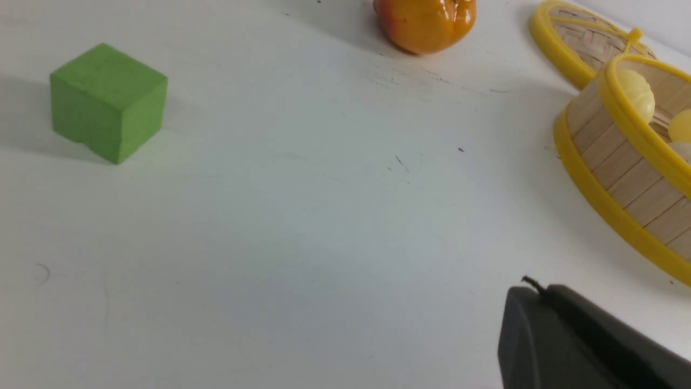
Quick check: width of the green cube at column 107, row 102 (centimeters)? approximately 5.5 centimeters
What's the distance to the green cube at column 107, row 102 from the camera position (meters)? approximately 0.208 meters
